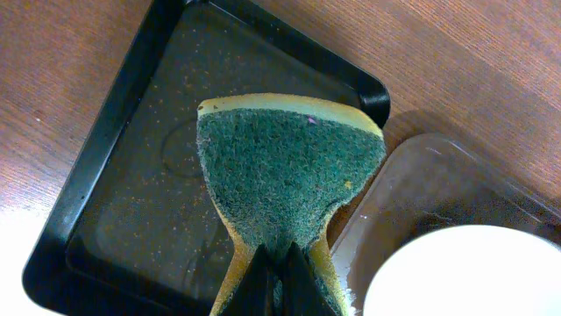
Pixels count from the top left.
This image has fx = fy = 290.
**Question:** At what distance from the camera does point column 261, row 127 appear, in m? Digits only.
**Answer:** 0.082

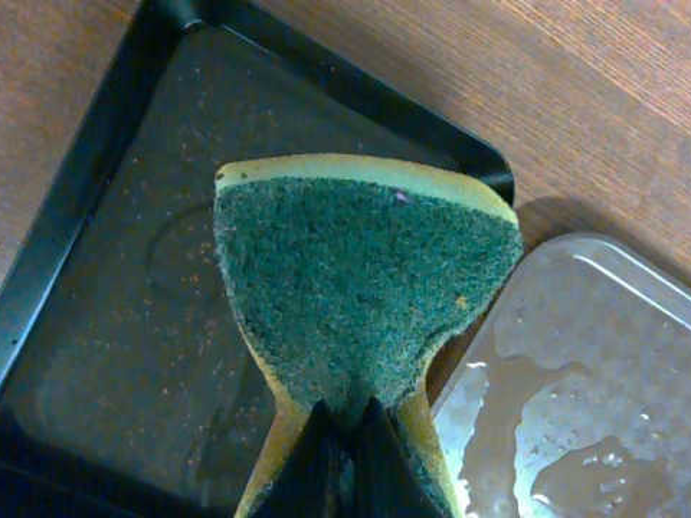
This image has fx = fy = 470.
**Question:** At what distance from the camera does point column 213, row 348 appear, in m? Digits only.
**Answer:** 0.257

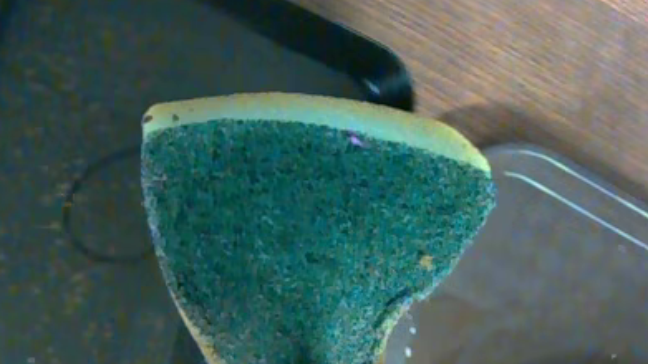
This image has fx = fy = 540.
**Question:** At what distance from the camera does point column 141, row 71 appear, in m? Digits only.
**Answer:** 0.242

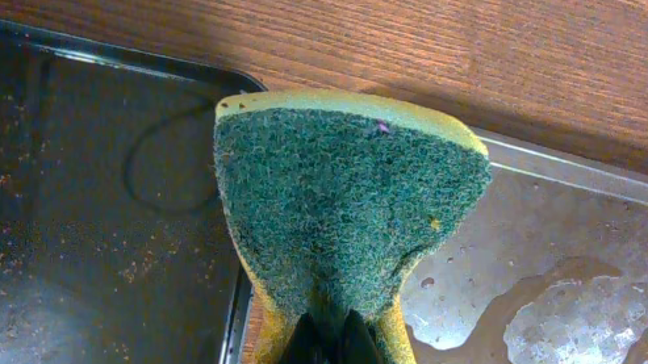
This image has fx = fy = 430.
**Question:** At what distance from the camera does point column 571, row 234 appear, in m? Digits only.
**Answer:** 0.244

